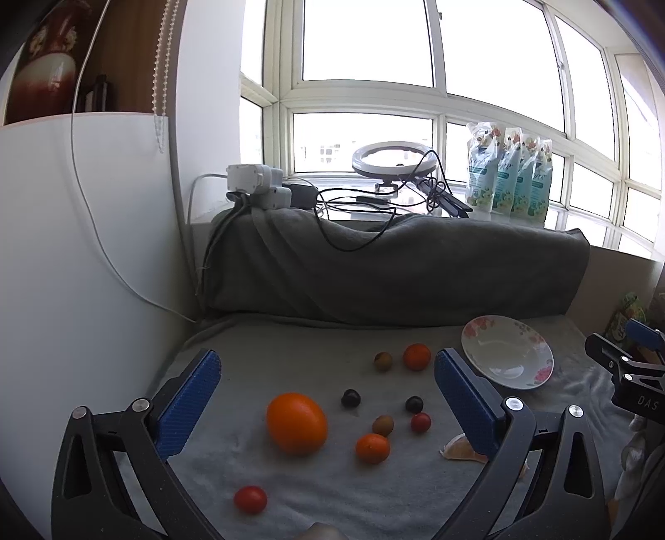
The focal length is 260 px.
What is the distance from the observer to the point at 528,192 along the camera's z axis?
47.2 centimetres

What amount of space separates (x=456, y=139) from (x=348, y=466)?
4.122ft

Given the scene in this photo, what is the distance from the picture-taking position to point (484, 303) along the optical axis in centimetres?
41.7

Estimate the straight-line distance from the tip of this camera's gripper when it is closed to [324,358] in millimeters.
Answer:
262

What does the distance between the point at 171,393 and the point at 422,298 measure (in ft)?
1.297

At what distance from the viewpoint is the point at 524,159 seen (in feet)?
1.470

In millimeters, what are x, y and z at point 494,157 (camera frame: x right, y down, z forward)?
(379, -270, 443)

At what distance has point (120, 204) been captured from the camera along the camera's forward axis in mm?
244

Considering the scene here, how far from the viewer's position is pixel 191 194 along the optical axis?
400 millimetres

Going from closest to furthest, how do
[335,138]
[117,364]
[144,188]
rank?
1. [117,364]
2. [144,188]
3. [335,138]

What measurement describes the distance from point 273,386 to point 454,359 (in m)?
0.292

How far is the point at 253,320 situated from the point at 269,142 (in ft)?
2.718

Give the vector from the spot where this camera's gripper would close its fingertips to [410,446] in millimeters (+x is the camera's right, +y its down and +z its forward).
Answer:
(95, 160, 104)

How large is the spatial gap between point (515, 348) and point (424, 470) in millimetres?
282

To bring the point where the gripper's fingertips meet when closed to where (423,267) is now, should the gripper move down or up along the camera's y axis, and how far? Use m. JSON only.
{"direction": "up", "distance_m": 0.048}

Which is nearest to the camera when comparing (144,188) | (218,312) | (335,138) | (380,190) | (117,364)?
(117,364)

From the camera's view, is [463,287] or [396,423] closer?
[396,423]

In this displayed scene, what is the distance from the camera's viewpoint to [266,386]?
324mm

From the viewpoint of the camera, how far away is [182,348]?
37.2 cm

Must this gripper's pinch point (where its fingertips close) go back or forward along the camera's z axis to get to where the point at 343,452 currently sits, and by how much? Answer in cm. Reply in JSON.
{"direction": "forward", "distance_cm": 10.4}

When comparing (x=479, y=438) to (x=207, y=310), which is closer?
(x=479, y=438)

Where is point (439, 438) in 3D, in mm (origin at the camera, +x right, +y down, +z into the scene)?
(132, 193, 237)

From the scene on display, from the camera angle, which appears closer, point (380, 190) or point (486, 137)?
point (486, 137)

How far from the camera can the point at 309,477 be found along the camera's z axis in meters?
0.205

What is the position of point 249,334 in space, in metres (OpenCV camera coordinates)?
(-0.136, 0.101, 0.421)

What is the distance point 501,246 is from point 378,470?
0.384 meters

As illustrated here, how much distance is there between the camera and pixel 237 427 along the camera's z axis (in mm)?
258
